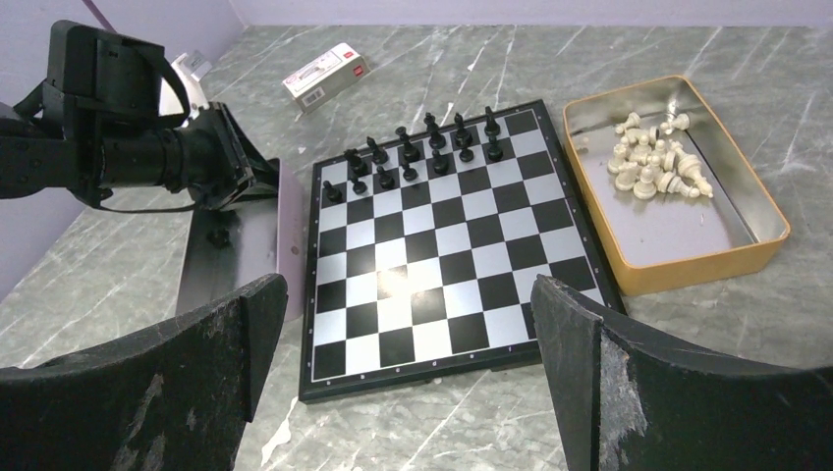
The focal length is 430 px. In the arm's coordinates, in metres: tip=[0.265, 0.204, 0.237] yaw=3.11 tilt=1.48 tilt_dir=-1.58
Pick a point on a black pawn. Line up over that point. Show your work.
Black pawn: pixel (334, 193)
Going straight down, the gripper lands at: (496, 419)
Error right in the picture ~ -0.156 m
Error up in the picture ~ 0.241 m
Picture right, in the arm's axes = (cos(yaw), sin(yaw)) = (cos(3.11), sin(3.11)) = (-1.000, 0.032)
Picture up, in the arm's axes = (-sin(yaw), cos(yaw)) = (-0.032, -1.000)
Move = error right * picture right + error up * picture up = -0.156 * (-1.000, 0.032) + 0.241 * (-0.032, -1.000) = (0.148, -0.246) m
Target = tip + move = (0.265, 0.204) + (0.148, -0.246) = (0.413, -0.042) m
Distance to move = sqrt(0.148**2 + (-0.246)**2) = 0.287 m
Lined up before moving (within 0.02 m)? 0.287 >= 0.02, so no
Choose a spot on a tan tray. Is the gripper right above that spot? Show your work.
Tan tray: pixel (681, 240)
Going straight down, the gripper lands at: (496, 419)
Error right in the picture ~ 0.172 m
Error up in the picture ~ 0.132 m
Picture right, in the arm's axes = (cos(yaw), sin(yaw)) = (cos(3.11), sin(3.11)) = (-1.000, 0.032)
Picture up, in the arm's axes = (-sin(yaw), cos(yaw)) = (-0.032, -1.000)
Move = error right * picture right + error up * picture up = 0.172 * (-1.000, 0.032) + 0.132 * (-0.032, -1.000) = (-0.176, -0.126) m
Target = tip + move = (0.265, 0.204) + (-0.176, -0.126) = (0.089, 0.078) m
Distance to move = sqrt((-0.176)**2 + (-0.126)**2) = 0.216 m
Lined up (within 0.02 m)? 0.216 >= 0.02, so no
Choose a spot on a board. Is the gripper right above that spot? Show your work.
Board: pixel (432, 249)
Going straight down, the gripper lands at: (496, 419)
Error right in the picture ~ -0.045 m
Error up in the picture ~ 0.152 m
Picture right, in the arm's axes = (cos(yaw), sin(yaw)) = (cos(3.11), sin(3.11)) = (-1.000, 0.032)
Picture up, in the arm's axes = (-sin(yaw), cos(yaw)) = (-0.032, -1.000)
Move = error right * picture right + error up * picture up = -0.045 * (-1.000, 0.032) + 0.152 * (-0.032, -1.000) = (0.040, -0.153) m
Target = tip + move = (0.265, 0.204) + (0.040, -0.153) = (0.305, 0.051) m
Distance to move = sqrt(0.040**2 + (-0.153)**2) = 0.158 m
Lined up (within 0.02 m)? 0.158 >= 0.02, so no
